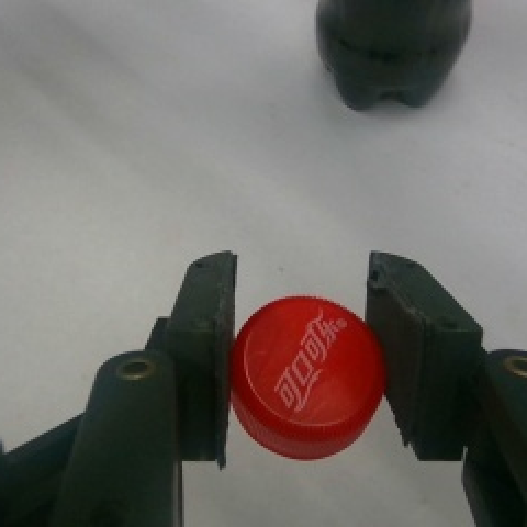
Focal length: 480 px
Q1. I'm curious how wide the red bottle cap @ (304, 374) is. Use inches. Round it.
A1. Close to 1 inch.

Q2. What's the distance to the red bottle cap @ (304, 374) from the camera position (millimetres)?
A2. About 83 millimetres from the camera.

